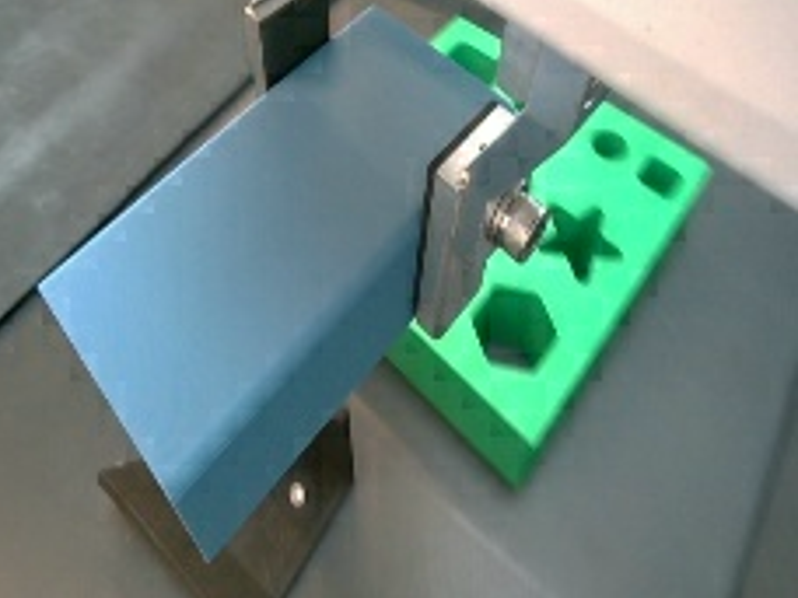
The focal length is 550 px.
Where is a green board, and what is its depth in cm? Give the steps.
Position in the image: (617, 194)
Endpoints: (452, 421), (676, 148)
Apparent span = √((676 - 452)² + (421 - 148)²) = 353 px
Actual span ≈ 23.2 cm
Distance from the camera = focal length · actual span / apparent span = 550 · 23.2 / 353 = 36.1 cm
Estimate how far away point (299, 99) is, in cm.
12.9
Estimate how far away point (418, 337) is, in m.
0.349
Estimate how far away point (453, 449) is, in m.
0.364
